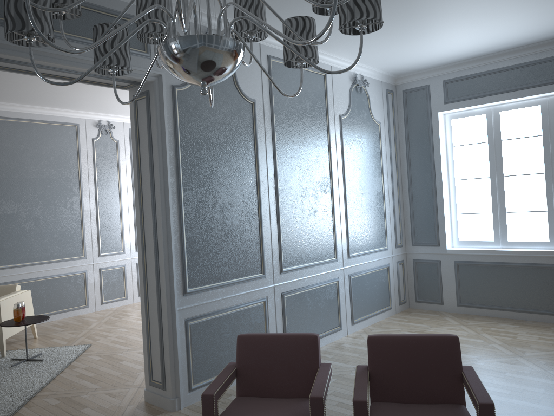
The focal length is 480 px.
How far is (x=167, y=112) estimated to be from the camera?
3.24 m

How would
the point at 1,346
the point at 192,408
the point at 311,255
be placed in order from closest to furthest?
the point at 192,408 < the point at 311,255 < the point at 1,346

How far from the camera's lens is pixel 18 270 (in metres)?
5.89

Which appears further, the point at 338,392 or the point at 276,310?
the point at 276,310

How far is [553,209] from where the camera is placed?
15.8 feet

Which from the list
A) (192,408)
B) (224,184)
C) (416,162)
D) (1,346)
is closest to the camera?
(192,408)

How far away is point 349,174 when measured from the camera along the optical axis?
4.88 meters

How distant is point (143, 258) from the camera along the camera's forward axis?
3.32 meters

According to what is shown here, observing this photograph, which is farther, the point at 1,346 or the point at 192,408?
the point at 1,346

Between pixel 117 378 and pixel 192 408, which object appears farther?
pixel 117 378

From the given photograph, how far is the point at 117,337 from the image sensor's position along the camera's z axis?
203 inches

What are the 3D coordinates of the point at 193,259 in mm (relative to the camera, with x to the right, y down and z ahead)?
(-579, 419, 3345)

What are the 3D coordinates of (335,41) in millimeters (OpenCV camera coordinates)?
(521, -1410, 4296)

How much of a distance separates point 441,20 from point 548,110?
1750mm

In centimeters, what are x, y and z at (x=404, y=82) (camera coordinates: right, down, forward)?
(150, -138, 566)

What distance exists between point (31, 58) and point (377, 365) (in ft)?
6.61

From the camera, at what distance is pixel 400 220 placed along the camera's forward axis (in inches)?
222

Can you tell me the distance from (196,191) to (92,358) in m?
2.17

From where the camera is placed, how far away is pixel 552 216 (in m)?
4.83

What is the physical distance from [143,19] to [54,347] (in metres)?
4.26

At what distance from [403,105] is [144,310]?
3.85 m

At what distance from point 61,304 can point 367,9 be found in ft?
20.2

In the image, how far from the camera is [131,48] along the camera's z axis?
120 inches
